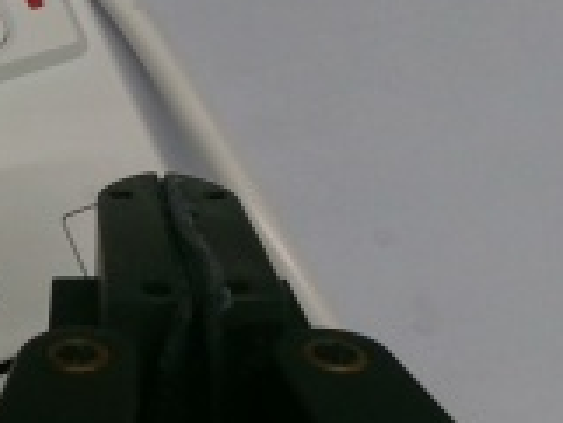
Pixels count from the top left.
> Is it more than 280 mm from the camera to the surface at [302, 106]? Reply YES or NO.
NO
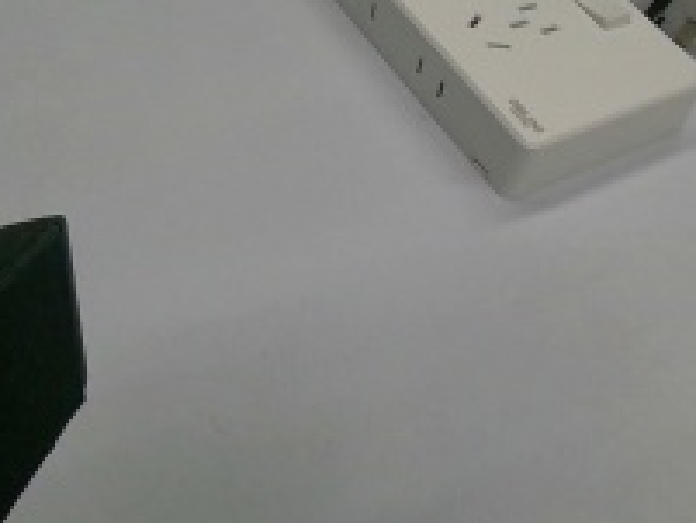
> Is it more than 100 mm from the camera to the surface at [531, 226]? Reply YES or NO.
YES
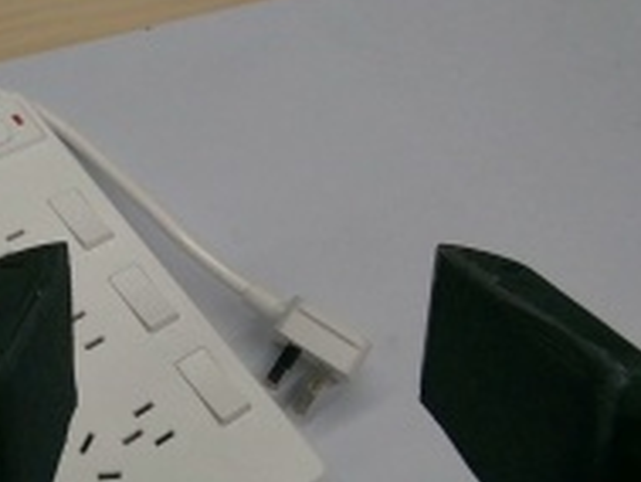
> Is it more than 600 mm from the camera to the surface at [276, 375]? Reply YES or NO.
NO
